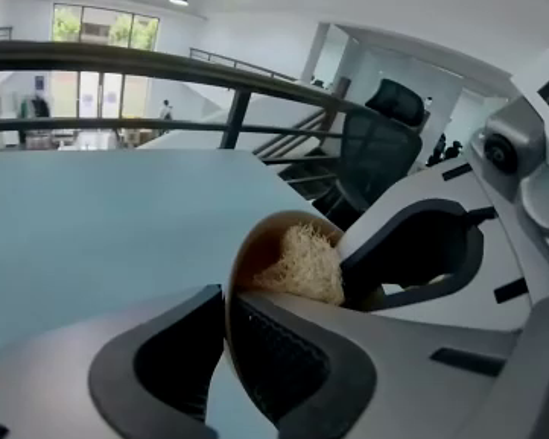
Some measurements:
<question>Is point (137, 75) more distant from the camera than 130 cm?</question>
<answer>no</answer>
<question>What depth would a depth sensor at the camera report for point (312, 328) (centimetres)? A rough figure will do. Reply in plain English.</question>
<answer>About 7 cm from the camera.</answer>
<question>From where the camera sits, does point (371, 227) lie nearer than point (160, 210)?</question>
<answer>yes</answer>
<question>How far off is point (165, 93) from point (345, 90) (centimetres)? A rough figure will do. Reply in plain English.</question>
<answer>I get 514 cm.</answer>
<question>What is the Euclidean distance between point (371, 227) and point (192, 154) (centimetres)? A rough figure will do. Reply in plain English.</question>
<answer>I'd say 65 cm.</answer>
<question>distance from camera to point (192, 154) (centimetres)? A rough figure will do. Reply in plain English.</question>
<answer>That's 66 cm.</answer>
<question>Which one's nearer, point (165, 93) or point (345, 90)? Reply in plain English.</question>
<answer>Point (345, 90) is nearer the lens.</answer>
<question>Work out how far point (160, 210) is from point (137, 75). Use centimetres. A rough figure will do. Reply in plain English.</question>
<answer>Estimated: 44 cm.</answer>
